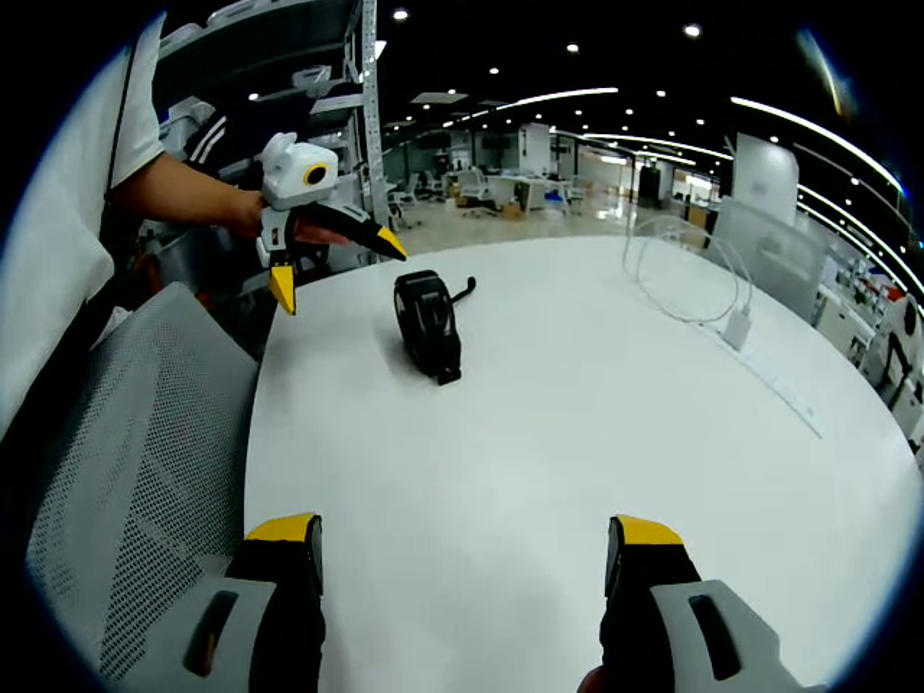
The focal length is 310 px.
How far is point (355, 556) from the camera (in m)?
0.15
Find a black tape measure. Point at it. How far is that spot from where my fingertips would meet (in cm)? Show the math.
Where the fingertips would meet: at (475, 507), depth ≈ 12.5 cm
Black tape measure: at (425, 311), depth ≈ 26.6 cm
Ahead = object depth - fingertip depth = 26.6 - 12.5 = 14.1 cm
Right of the fingertips ≈ -4.1 cm
Down from the fingertips ≈ -11.2 cm
Straight-line distance = √(ahead² + right² + down²) = √(14.1² + (-4.1)² + (-11.2)²) = 18.5 cm
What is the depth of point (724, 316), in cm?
38.6
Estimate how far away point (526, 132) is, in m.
4.30
